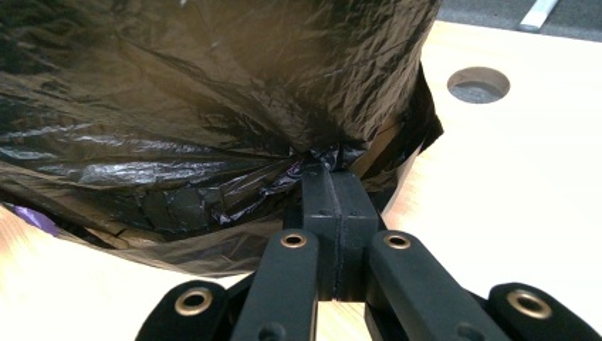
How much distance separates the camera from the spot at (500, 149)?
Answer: Seen from the camera, the spot at (500, 149) lies at a depth of 233mm.
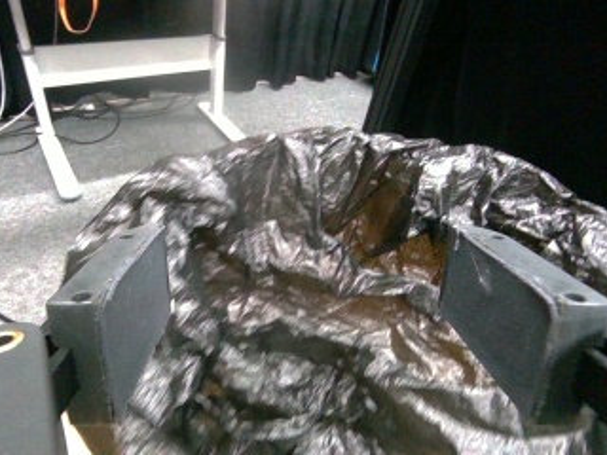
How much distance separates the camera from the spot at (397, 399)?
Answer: Seen from the camera, the spot at (397, 399) lies at a depth of 179mm.
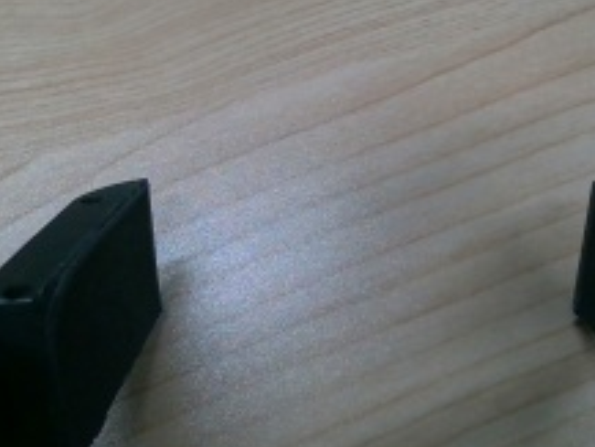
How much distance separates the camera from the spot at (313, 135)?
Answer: Seen from the camera, the spot at (313, 135) lies at a depth of 121mm.
